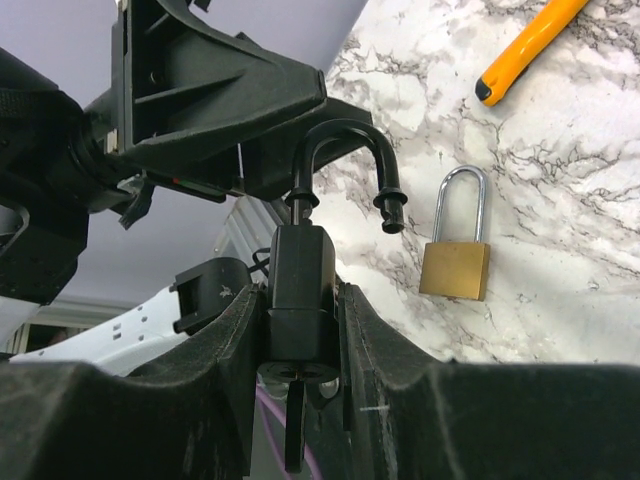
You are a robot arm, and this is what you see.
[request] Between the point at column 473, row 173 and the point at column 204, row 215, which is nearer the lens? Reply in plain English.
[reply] For the point at column 204, row 215 versus the point at column 473, row 173, closer to the camera is the point at column 473, row 173.
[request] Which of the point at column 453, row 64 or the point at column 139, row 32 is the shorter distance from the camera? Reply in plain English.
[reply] Comparing how far the point at column 453, row 64 and the point at column 139, row 32 are from the camera, the nearer is the point at column 139, row 32.
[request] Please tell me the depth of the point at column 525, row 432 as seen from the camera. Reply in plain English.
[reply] The point at column 525, row 432 is at a depth of 32 mm.
